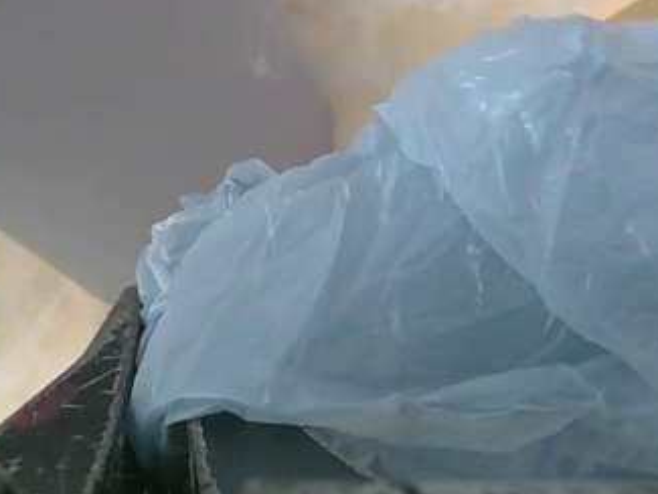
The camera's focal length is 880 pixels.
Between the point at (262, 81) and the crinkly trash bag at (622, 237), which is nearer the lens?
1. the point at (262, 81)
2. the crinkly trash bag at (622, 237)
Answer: 2
